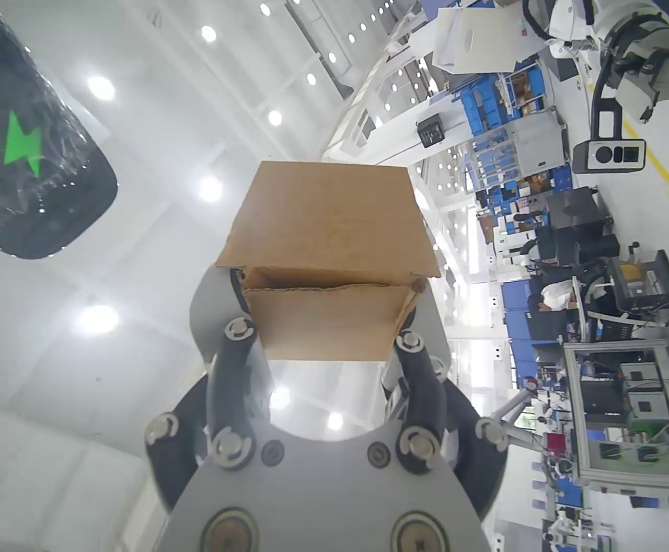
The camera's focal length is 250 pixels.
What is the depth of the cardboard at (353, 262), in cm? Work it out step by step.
Real size ~ 8.6 cm
Opposite edges: (218, 258), (437, 265)
Apparent size = sqrt((437 - 218)**2 + (265 - 258)**2) = 219 px
Distance = focal length * real size / apparent size = 250 * 8.6 / 219 = 9.8 cm
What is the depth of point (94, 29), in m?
3.576
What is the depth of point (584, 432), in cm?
191.6
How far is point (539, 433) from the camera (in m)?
2.374
